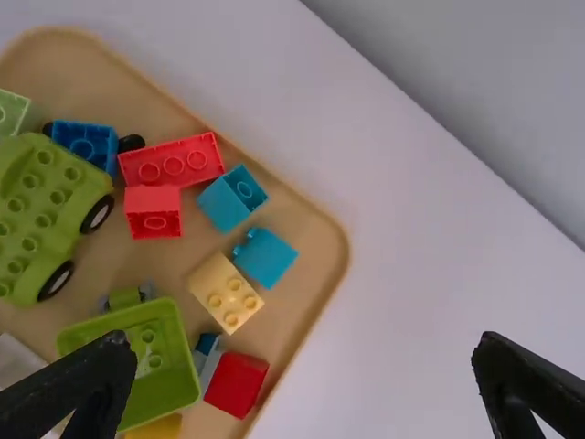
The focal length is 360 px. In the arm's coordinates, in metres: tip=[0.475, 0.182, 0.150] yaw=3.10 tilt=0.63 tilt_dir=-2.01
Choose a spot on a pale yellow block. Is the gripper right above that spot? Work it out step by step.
Pale yellow block: pixel (227, 292)
Where the gripper would land: (241, 300)
Offset right in the image ≈ -0.009 m
Offset up in the image ≈ 0.007 m
Image right, in the arm's axes = (cos(yaw), sin(yaw)) = (cos(3.10), sin(3.10)) = (-0.999, 0.042)
Image up, in the arm's axes = (-sin(yaw), cos(yaw)) = (-0.042, -0.999)
Move = offset right * image right + offset up * image up = -0.009 * (-0.999, 0.042) + 0.007 * (-0.042, -0.999) = (0.009, -0.007) m
Goal = tip + move = (0.475, 0.182) + (0.009, -0.007) = (0.484, 0.175) m
Length of the move = sqrt(0.009^2 + (-0.007)^2) = 0.011 m
Lined up (within 0.02 m)? 0.011 < 0.02, so yes
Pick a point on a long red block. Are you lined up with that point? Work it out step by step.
Long red block: pixel (173, 163)
Where the gripper would land: (241, 300)
Offset right in the image ≈ -0.047 m
Offset up in the image ≈ 0.092 m
Image right, in the arm's axes = (cos(yaw), sin(yaw)) = (cos(3.10), sin(3.10)) = (-0.999, 0.042)
Image up, in the arm's axes = (-sin(yaw), cos(yaw)) = (-0.042, -0.999)
Move = offset right * image right + offset up * image up = -0.047 * (-0.999, 0.042) + 0.092 * (-0.042, -0.999) = (0.043, -0.094) m
Goal = tip + move = (0.475, 0.182) + (0.043, -0.094) = (0.518, 0.088) m
Length of the move = sqrt(0.043^2 + (-0.094)^2) = 0.103 m
Lined up (within 0.02 m)? 0.103 >= 0.02, so no
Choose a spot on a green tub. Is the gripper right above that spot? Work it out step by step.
Green tub: pixel (169, 374)
Where the gripper would land: (241, 300)
Offset right in the image ≈ -0.044 m
Offset up in the image ≈ -0.041 m
Image right, in the arm's axes = (cos(yaw), sin(yaw)) = (cos(3.10), sin(3.10)) = (-0.999, 0.042)
Image up, in the arm's axes = (-sin(yaw), cos(yaw)) = (-0.042, -0.999)
Move = offset right * image right + offset up * image up = -0.044 * (-0.999, 0.042) + (-0.041) * (-0.042, -0.999) = (0.046, 0.039) m
Goal = tip + move = (0.475, 0.182) + (0.046, 0.039) = (0.521, 0.221) m
Length of the move = sqrt(0.046^2 + 0.039^2) = 0.060 m
Lined up (within 0.02 m)? 0.060 >= 0.02, so no
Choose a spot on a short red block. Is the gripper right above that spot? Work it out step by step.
Short red block: pixel (152, 209)
Where the gripper would land: (241, 300)
Offset right in the image ≈ -0.055 m
Offset up in the image ≈ 0.057 m
Image right, in the arm's axes = (cos(yaw), sin(yaw)) = (cos(3.10), sin(3.10)) = (-0.999, 0.042)
Image up, in the arm's axes = (-sin(yaw), cos(yaw)) = (-0.042, -0.999)
Move = offset right * image right + offset up * image up = -0.055 * (-0.999, 0.042) + 0.057 * (-0.042, -0.999) = (0.053, -0.059) m
Goal = tip + move = (0.475, 0.182) + (0.053, -0.059) = (0.528, 0.123) m
Length of the move = sqrt(0.053^2 + (-0.059)^2) = 0.079 m
Lined up (within 0.02 m)? 0.079 >= 0.02, so no
